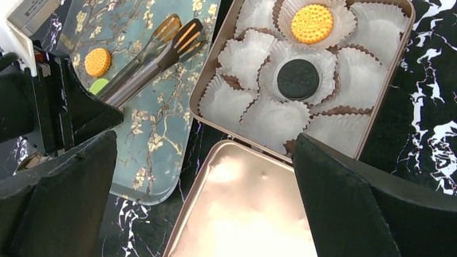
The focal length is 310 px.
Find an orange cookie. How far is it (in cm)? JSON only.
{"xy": [312, 22], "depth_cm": 35.9}
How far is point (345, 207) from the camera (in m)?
0.093
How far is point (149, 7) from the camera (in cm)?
49.3
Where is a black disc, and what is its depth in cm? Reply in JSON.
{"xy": [298, 76], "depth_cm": 35.1}
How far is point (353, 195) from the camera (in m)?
0.088
